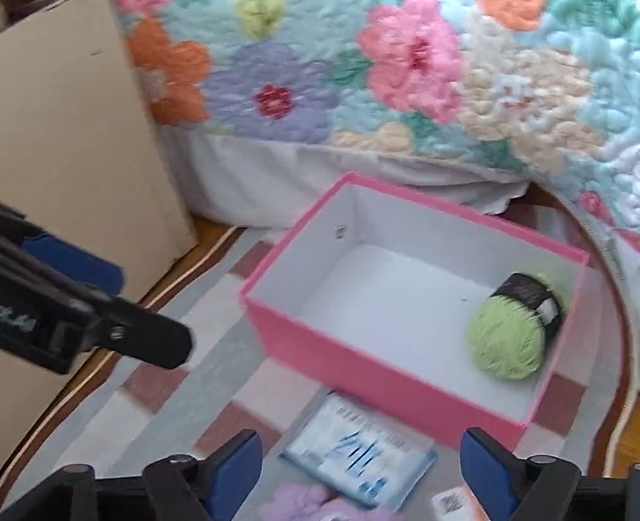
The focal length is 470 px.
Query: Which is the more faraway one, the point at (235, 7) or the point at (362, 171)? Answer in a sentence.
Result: From the camera's viewpoint, the farther of the point at (235, 7) and the point at (362, 171) is the point at (362, 171).
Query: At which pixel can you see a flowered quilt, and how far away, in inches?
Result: (556, 49), 12.2 in
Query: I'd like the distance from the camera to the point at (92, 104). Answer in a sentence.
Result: Looking through the camera, the point at (92, 104) is about 17.4 in away.
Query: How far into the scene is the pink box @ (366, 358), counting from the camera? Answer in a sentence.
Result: From the lens, the pink box @ (366, 358) is about 14.7 in away.
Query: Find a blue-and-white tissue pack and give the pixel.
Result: (359, 451)
